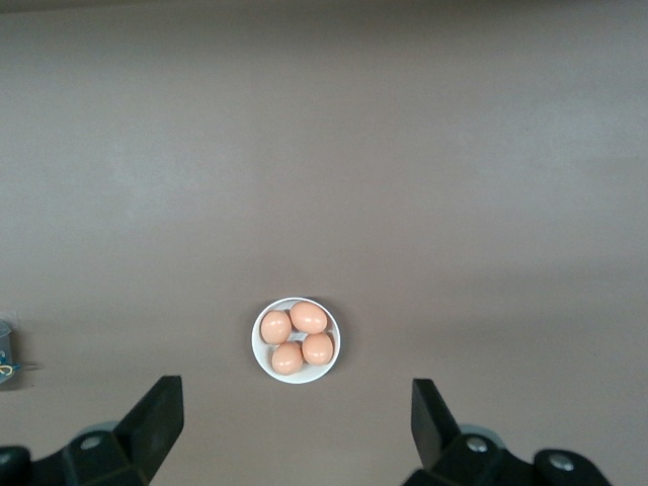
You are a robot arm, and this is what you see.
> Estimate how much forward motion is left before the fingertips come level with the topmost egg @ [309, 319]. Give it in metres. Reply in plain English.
Only counting the approach direction, the topmost egg @ [309, 319] is forward of the fingertip plane by 0.350 metres.
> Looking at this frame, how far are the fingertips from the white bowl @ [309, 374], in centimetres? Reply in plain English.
Measured at the fingertips, my distance to the white bowl @ [309, 374] is 38.6 centimetres.
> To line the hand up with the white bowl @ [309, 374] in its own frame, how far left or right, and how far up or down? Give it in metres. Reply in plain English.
The alignment correction needed for the white bowl @ [309, 374] in the end effector's frame is 0.009 metres to the left and 0.158 metres down.
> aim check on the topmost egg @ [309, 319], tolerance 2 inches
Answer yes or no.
no
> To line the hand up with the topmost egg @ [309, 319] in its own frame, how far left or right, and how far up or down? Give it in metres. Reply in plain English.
The alignment correction needed for the topmost egg @ [309, 319] in the gripper frame is 0.009 metres to the left and 0.081 metres down.
